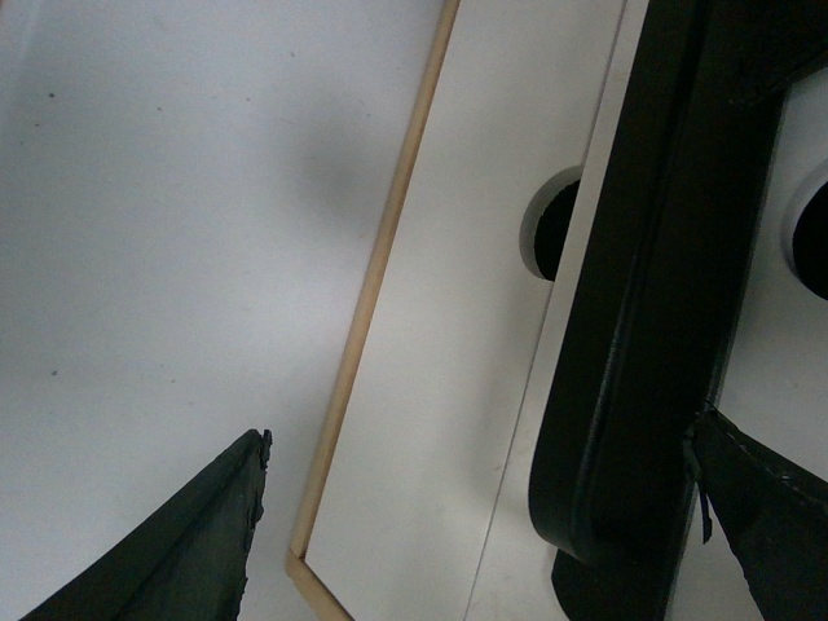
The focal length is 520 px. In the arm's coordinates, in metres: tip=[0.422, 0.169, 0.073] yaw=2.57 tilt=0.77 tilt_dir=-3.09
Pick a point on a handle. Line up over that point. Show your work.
Handle: at (635, 325)
Where the gripper would land: (200, 332)
Error right in the picture ~ 0.033 m
Error up in the picture ~ 0.020 m
Picture right, in the arm's axes = (cos(yaw), sin(yaw)) = (cos(2.57), sin(2.57)) = (-0.841, 0.541)
Picture up, in the arm's axes = (-sin(yaw), cos(yaw)) = (-0.541, -0.841)
Move = error right * picture right + error up * picture up = 0.033 * (-0.841, 0.541) + 0.020 * (-0.541, -0.841) = (-0.039, 0.001) m
New position = tip + move = (0.422, 0.169) + (-0.039, 0.001) = (0.383, 0.170) m
Distance to move = sqrt((-0.039)**2 + 0.001**2) = 0.039 m
Lined up already (within 0.02 m)? 0.039 >= 0.02, so no
